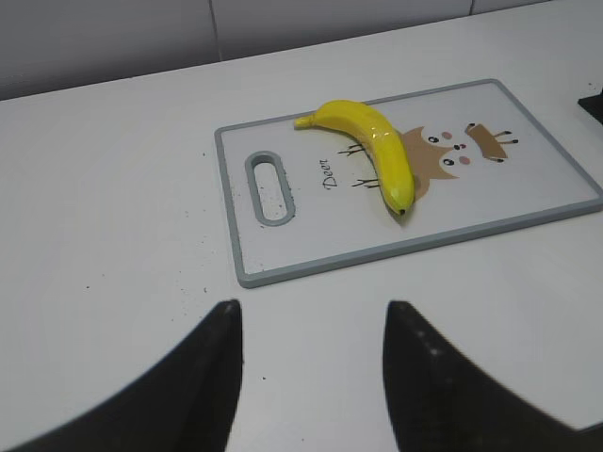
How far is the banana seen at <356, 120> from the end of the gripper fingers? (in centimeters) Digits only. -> 39.9
